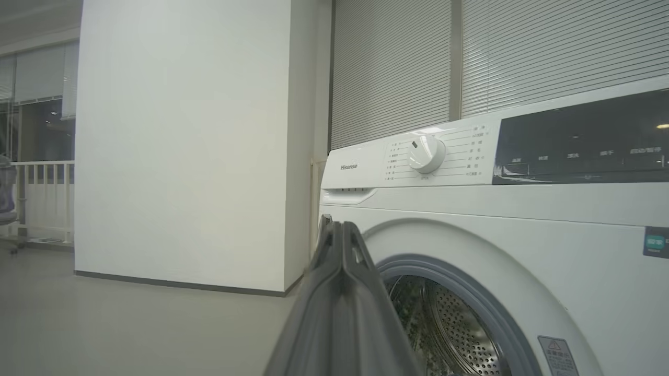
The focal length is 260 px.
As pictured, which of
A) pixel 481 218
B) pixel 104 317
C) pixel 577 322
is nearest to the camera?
pixel 577 322

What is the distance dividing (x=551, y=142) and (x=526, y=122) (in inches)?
1.47

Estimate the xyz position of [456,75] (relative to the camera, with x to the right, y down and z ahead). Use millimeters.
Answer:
(698, -756, 1433)

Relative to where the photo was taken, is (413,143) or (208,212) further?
(208,212)

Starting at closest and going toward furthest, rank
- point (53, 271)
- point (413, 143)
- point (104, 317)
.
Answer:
point (413, 143)
point (104, 317)
point (53, 271)

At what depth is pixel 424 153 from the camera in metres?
0.384

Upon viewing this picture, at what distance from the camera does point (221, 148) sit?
5.835 ft

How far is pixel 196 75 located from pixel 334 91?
1030 mm

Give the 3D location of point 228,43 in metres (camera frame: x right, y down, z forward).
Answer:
(-0.718, -1.131, 1.724)

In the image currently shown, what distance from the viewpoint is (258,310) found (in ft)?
5.365

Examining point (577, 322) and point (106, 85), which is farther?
point (106, 85)

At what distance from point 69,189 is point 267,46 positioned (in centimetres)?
252.5

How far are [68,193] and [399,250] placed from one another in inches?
136.41

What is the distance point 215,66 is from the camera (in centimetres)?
174.2

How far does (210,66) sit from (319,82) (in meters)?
0.848

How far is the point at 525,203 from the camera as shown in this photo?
279 mm

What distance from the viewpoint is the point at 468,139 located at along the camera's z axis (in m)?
0.344

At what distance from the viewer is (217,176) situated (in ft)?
5.891

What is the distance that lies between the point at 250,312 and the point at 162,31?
2.029 meters

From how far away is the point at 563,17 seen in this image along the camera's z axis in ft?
3.401

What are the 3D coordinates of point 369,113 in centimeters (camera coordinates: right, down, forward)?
(27.5, -72.5, 194.0)

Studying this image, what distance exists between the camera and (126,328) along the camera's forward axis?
4.339 feet

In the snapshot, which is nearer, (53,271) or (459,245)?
(459,245)
